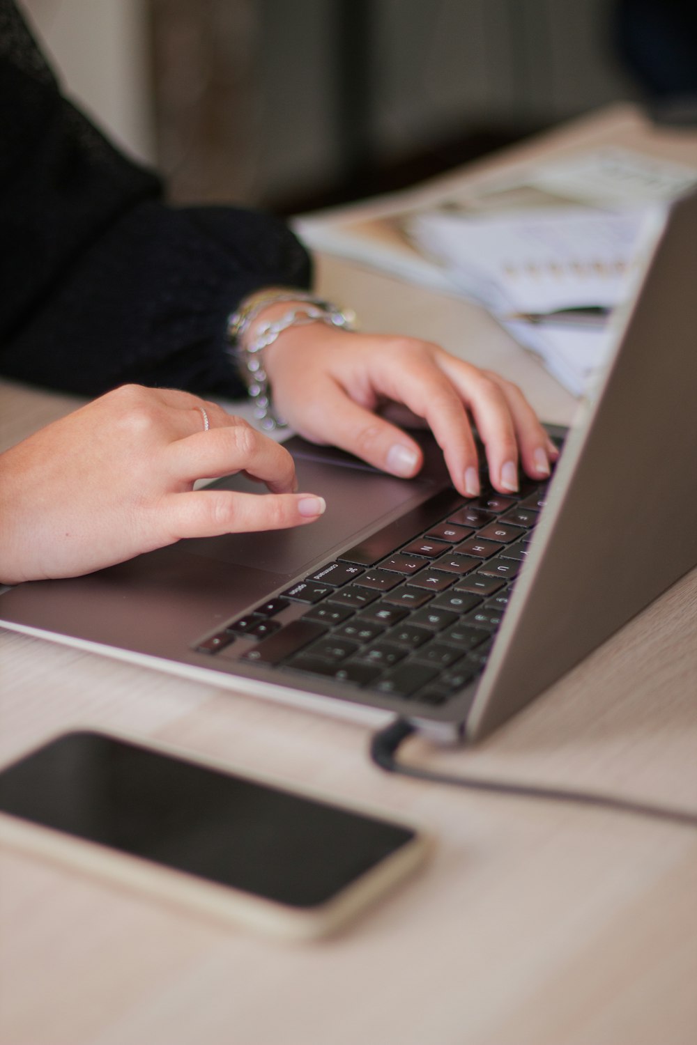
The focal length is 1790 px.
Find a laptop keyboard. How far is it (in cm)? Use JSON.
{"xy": [401, 601], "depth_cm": 94.3}
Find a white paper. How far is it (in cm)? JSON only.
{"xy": [534, 257], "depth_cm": 142.7}
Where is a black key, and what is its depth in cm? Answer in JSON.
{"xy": [402, 529], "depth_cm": 102.7}
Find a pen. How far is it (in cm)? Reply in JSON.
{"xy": [567, 315], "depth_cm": 131.5}
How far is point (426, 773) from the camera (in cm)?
85.1
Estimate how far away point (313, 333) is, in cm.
121.4
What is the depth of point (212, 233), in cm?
134.5
